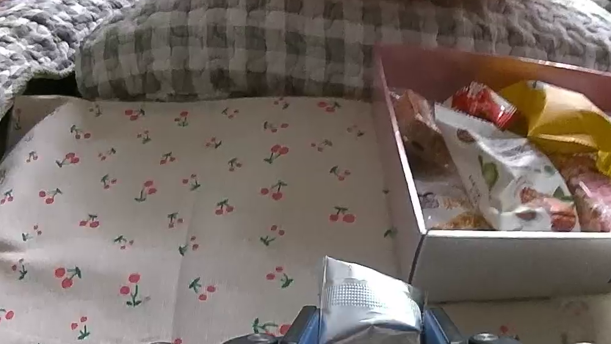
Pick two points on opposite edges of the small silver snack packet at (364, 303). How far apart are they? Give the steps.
Actual size ≈ 3.4 cm
Edges: (320, 303), (420, 305)
Size in pixels = √((420 − 320)² + (305 − 303)²) = 100 px
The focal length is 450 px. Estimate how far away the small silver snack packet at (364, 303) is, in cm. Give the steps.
Depth = focal length × actual size / size in pixels = 450 × 3.4 / 100 = 15.3 cm
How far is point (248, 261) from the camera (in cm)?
22.1
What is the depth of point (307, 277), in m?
0.218
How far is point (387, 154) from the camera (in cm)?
26.2
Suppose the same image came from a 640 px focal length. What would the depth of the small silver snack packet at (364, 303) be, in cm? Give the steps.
Depth = focal length × actual size / size in pixels = 640 × 3.4 / 100 = 21.8 cm
